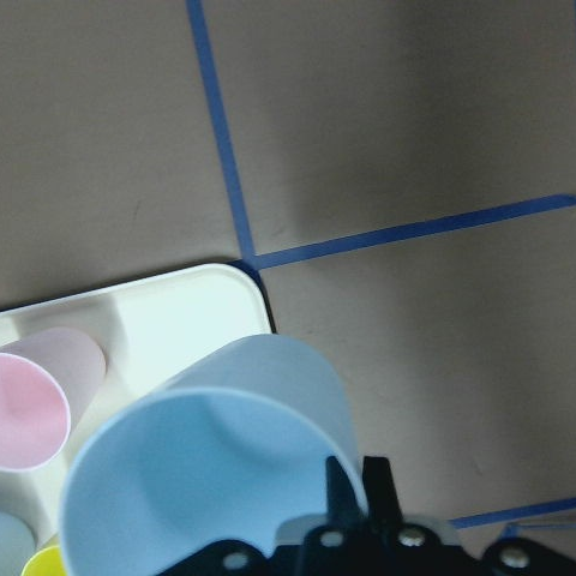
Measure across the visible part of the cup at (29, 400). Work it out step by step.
Actual size ≈ 7.4 cm
Opposite edges: (8, 345), (52, 458)
Size in the image = √((52 - 8)² + (458 - 345)²) = 121 px
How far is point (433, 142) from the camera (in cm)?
36.9
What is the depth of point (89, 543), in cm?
15.3
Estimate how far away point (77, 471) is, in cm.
14.9
